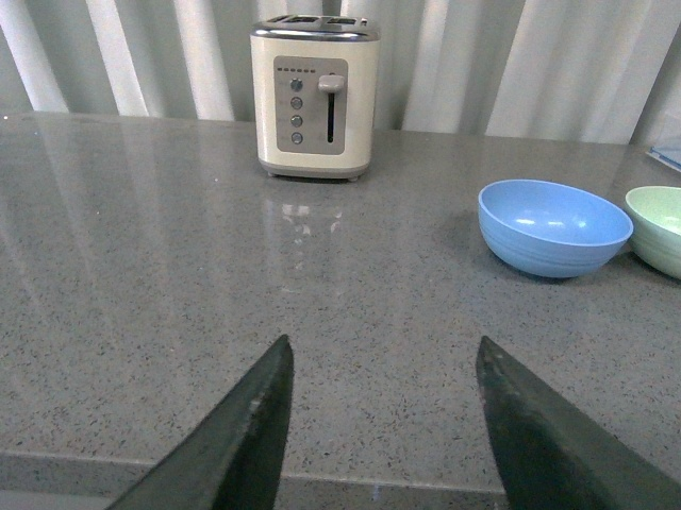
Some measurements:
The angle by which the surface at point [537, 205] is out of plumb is 27 degrees.
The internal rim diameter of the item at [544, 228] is 12.6 cm.
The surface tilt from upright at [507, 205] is 28 degrees.
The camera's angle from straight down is 58 degrees.
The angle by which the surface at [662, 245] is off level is 73 degrees.
